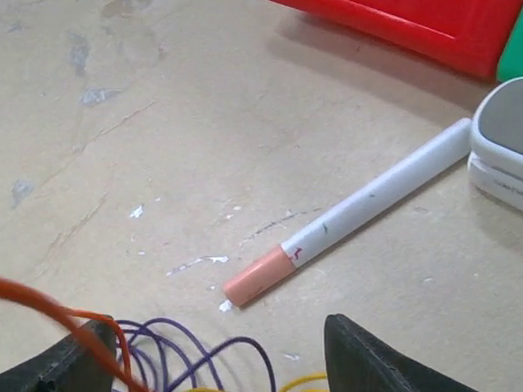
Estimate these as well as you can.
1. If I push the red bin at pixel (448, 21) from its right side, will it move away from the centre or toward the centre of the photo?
Toward the centre.
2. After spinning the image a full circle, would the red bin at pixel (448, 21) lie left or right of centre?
Right.
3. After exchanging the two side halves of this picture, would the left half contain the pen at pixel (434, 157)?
Yes.
